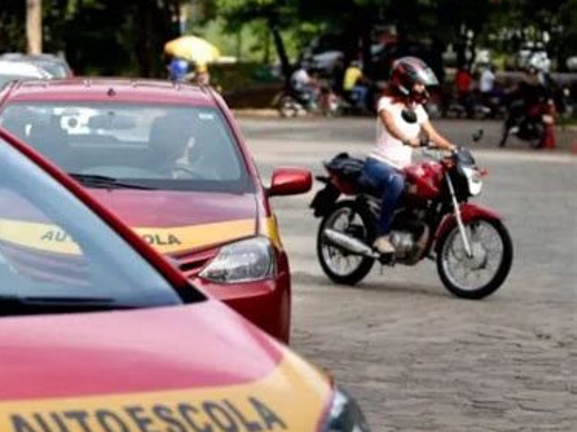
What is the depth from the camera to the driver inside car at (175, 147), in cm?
1257.4
